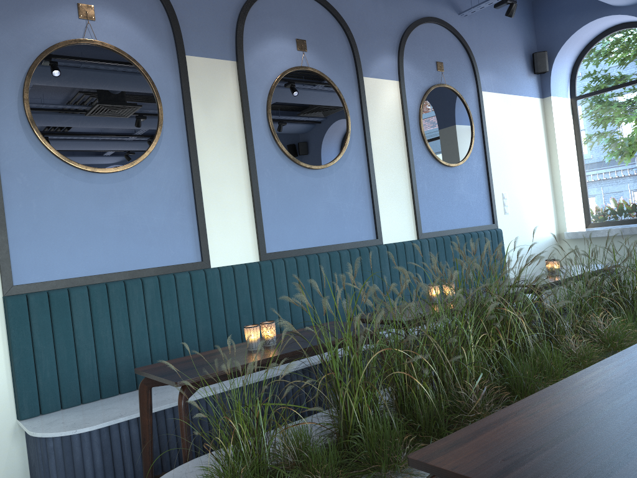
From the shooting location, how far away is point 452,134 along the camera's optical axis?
572cm

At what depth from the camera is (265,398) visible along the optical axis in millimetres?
3502

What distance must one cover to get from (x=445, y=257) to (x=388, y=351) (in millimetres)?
3359

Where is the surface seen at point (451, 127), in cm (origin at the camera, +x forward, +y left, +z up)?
(572, -138, 116)

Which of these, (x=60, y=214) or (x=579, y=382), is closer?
(x=579, y=382)

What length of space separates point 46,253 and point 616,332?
3209 mm

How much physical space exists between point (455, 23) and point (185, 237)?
12.8 ft

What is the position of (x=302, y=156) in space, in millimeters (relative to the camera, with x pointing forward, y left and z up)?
(4499, 129, 672)

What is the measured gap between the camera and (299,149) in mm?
4486

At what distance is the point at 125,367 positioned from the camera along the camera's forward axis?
345 cm

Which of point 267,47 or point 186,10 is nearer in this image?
point 186,10

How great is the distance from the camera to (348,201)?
15.7 ft

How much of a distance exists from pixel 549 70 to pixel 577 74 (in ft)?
1.67

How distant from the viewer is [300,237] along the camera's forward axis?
4439mm

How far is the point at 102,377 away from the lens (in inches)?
132

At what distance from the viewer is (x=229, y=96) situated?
4137 mm

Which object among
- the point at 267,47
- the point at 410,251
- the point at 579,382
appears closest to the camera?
the point at 579,382

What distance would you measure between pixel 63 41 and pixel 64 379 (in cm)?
206

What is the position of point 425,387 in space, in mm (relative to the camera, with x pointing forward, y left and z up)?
(2119, -410, -570)

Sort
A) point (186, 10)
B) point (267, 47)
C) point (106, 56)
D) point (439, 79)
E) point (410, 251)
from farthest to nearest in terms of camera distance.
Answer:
point (439, 79) > point (410, 251) > point (267, 47) > point (186, 10) > point (106, 56)

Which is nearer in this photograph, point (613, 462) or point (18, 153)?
point (613, 462)

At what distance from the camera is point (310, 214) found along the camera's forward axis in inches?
178

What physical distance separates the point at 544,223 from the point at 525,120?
1.26m
